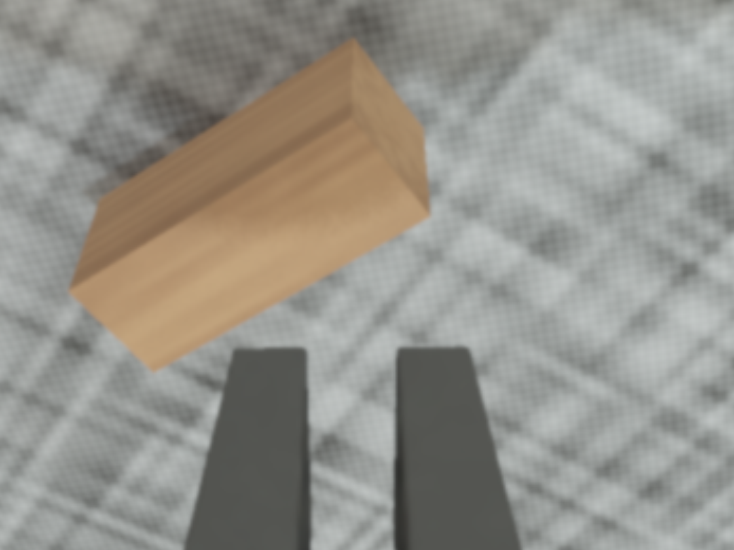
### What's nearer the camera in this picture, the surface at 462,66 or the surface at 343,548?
surface at 462,66

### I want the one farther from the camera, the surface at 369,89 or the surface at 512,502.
surface at 512,502

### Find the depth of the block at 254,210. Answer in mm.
175

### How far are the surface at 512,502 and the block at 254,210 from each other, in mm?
106

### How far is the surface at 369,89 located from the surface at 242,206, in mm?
27

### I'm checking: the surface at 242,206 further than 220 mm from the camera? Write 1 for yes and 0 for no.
0

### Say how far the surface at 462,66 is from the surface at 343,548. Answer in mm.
118

